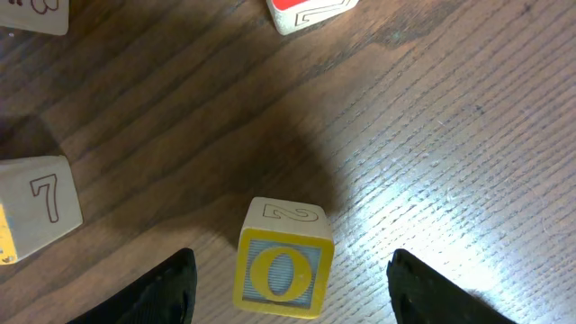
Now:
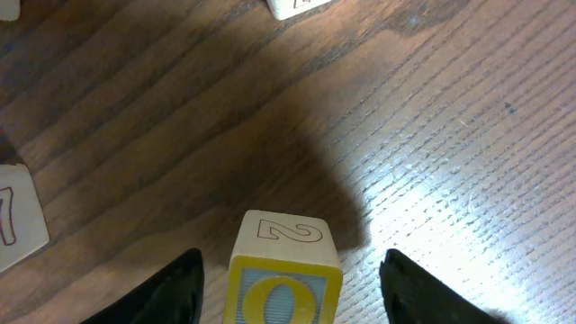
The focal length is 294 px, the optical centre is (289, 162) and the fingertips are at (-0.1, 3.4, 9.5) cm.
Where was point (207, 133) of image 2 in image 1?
[220, 130]
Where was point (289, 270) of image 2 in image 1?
[290, 241]
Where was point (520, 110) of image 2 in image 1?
[489, 112]
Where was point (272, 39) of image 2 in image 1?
[276, 51]
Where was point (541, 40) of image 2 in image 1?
[505, 52]
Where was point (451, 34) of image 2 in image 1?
[428, 47]
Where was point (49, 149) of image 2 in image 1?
[86, 143]
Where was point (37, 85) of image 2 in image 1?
[79, 89]
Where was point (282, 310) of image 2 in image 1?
[283, 276]
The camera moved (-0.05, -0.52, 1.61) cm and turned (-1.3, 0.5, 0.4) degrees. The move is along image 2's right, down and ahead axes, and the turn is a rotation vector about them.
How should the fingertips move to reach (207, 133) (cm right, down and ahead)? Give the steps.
Match in image 1: (220, 130)
Lens distortion: small
With the camera's turn undone = (220, 130) rotated by (1.3, -0.5, -0.4) degrees = (217, 124)
Shift in x = 217 - 207 = 10 px
Pixels from centre = 217 - 289 = -72 px
Depth = (focal length * move right - pixels from centre * move ahead) / shift = (294 * (-0.05) - (-72) * 1.61) / 10 = (-14.7 - (-115.92)) / 10 = 101.22 / 10 = 10.1 cm
Right of the camera = (x - centre x) * depth / focal length = (207 - 289) * 10.1 / 294 = -2.8 cm
Down from the camera = (y - centre y) * depth / focal length = (133 - 162) * 10.1 / 294 = -1.0 cm
From the fingertips = (right, down, depth) - fingertips = (-2.8, -1.0, 10.1) - (-0.1, 3.4, 9.5) = (-2.7, -4.4, 0.6) cm
Would closing now pinch that exact spot? no
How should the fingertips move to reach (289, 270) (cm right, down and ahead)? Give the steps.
Match in image 1: (290, 241)
Lens distortion: small
With the camera's turn undone = (290, 241) rotated by (1.3, -0.5, -0.4) degrees = (288, 234)
Shift in y = 234 - 270 = -36 px
Pixels from centre = 234 - 162 = 72 px
Depth = (focal length * move down - pixels from centre * move ahead) / shift = (294 * (-0.52) - 72 * 1.61) / (-36) = (-152.88 - 115.92) / (-36) = -268.8 / (-36) = 7.5 cm
Right of the camera = (x - centre x) * depth / focal length = (289 - 289) * 7.5 / 294 = 0.0 cm
Down from the camera = (y - centre y) * depth / focal length = (270 - 162) * 7.5 / 294 = 2.8 cm
From the fingertips = (right, down, depth) - fingertips = (0.0, 2.8, 7.5) - (-0.1, 3.4, 9.5) = (0.1, -0.6, -2.0) cm
Would closing now pinch that exact spot? maybe
